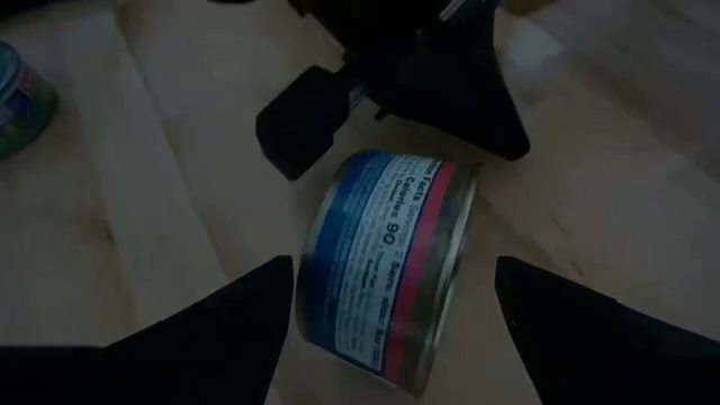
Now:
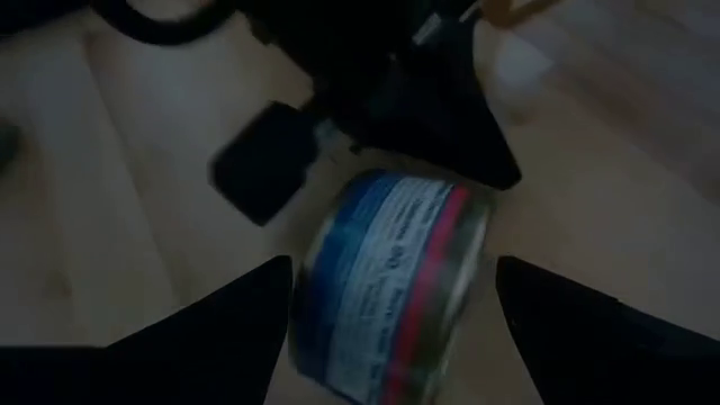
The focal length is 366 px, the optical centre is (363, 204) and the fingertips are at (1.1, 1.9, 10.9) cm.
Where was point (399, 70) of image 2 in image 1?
[425, 44]
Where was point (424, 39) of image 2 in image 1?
[450, 16]
